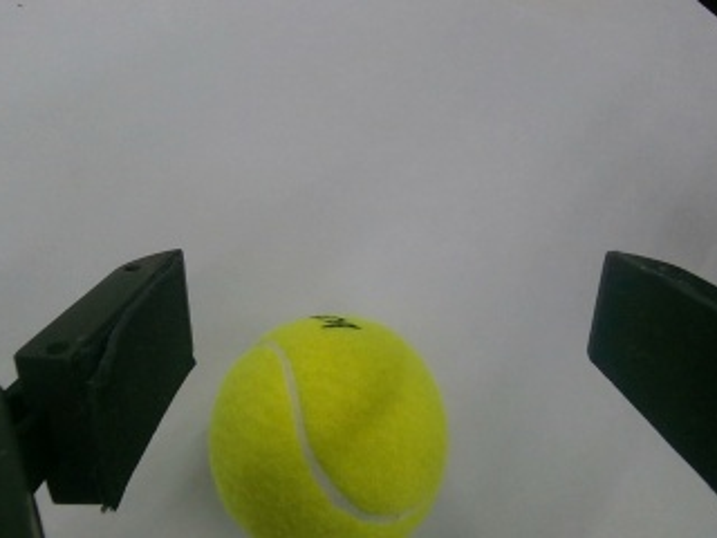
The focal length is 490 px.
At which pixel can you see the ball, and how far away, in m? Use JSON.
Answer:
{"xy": [330, 429], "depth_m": 0.110}

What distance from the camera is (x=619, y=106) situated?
0.936 feet

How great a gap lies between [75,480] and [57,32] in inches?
8.11

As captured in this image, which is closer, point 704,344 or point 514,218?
point 704,344

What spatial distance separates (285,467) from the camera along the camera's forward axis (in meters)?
0.11

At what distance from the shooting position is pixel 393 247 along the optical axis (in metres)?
0.21

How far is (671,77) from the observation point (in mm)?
309

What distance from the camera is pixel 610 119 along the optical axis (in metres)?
0.28

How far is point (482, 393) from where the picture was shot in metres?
0.19

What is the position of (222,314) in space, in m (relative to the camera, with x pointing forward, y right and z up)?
(0.176, -0.050, -0.017)

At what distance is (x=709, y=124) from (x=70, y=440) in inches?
14.33

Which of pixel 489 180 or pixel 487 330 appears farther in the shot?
pixel 489 180

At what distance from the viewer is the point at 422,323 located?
19.8cm

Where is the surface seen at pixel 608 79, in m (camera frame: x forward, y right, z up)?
(0.291, 0.148, 0.112)

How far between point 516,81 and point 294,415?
231mm

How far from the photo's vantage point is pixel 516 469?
18.6 cm

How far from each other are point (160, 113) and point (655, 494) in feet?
0.84

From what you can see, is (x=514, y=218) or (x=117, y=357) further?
(x=514, y=218)
